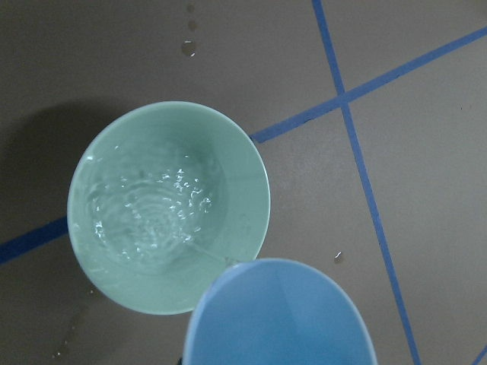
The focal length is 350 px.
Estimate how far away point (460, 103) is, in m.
0.414
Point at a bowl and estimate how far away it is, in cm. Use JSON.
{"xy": [170, 198], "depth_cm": 23.8}
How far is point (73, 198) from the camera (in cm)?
17.1
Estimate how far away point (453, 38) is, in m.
0.401
